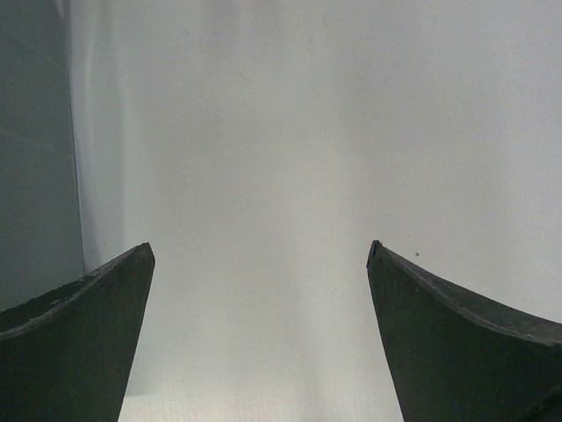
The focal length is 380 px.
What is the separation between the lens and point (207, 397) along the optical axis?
294 millimetres

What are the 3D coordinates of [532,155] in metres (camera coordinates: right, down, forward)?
(0.197, -0.044, 0.303)

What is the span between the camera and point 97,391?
9.8 centimetres

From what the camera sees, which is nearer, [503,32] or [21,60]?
[21,60]

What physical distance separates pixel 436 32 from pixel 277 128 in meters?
0.15

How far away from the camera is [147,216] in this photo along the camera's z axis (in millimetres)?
305

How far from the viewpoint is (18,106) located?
0.770 ft

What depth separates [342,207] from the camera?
0.30 meters

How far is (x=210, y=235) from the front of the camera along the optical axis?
303 millimetres

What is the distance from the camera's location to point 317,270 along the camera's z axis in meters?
0.30

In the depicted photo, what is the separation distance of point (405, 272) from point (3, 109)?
0.24 metres

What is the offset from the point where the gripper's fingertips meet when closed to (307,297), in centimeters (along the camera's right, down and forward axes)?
(2.9, 5.1, 14.9)

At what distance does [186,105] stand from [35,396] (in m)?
0.27

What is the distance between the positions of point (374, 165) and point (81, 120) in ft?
0.81

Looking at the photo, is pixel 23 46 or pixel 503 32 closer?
pixel 23 46

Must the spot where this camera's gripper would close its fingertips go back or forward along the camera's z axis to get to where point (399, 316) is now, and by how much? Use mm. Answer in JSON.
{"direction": "back", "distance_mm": 32}

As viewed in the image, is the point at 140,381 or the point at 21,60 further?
the point at 140,381

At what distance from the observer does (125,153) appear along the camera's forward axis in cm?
30.9

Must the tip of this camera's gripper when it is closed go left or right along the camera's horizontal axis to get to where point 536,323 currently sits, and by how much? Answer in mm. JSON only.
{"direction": "right", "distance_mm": 60}

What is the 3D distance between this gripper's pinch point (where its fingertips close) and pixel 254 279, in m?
0.16

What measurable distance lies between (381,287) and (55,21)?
0.33 metres

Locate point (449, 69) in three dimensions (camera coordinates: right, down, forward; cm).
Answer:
(13.5, -11.4, 30.9)

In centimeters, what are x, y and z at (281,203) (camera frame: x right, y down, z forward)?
(0.0, -0.6, 30.4)

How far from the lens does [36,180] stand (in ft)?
0.81

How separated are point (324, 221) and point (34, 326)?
245 millimetres
